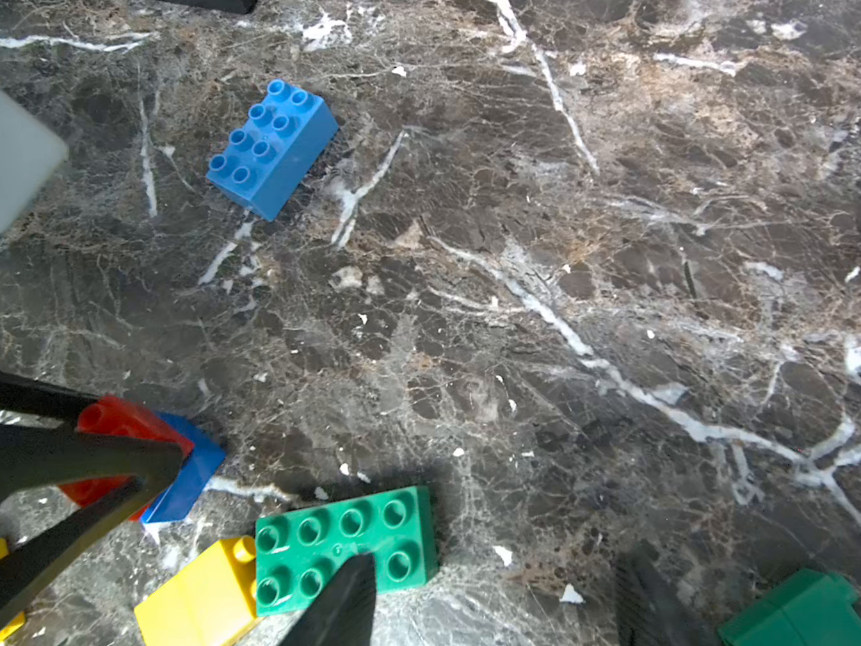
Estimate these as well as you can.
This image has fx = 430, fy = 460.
The range from the camera to the dark blue lego brick at x=171, y=505 is 6.9 inches.
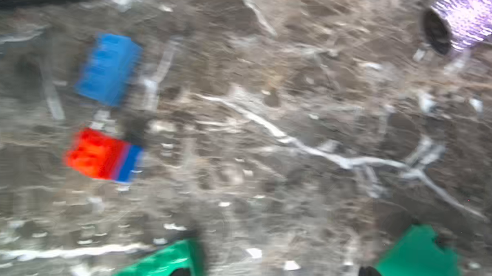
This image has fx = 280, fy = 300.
The range from the camera to the blue brick at x=115, y=55 is 10.6 inches.
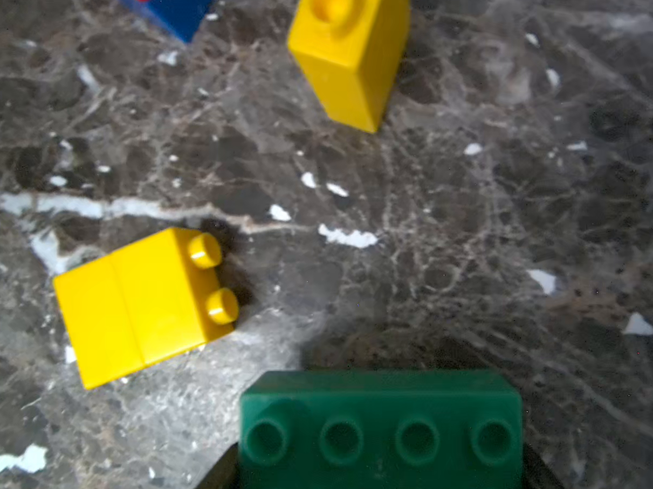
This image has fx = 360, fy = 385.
The range from the camera to the teal-green brick at x=383, y=458 is 3.1 inches.
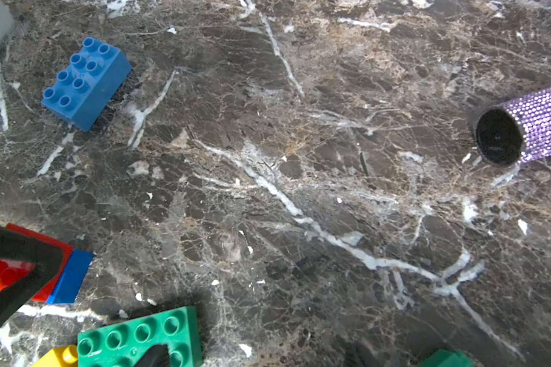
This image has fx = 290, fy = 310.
The range from the camera to the dark blue lego brick at x=64, y=294 is 6.9 inches.
